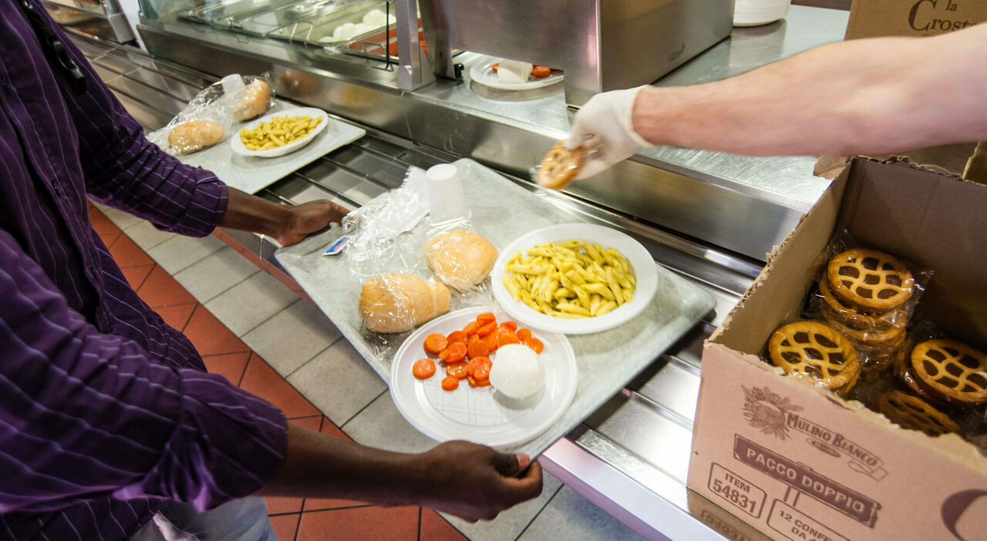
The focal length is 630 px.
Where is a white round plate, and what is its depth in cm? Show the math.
Position in the image: (480, 401)
Endpoints: (391, 385), (574, 395)
Apparent size = sqrt((574 - 391)^2 + (395 - 385)^2) = 183 px
Actual size ≈ 20.2 cm
Depth = focal length * actual size / apparent size = 630 * 20.2 / 183 = 69.5 cm
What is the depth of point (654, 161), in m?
0.855
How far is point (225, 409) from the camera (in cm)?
48.5
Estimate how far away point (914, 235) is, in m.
0.658
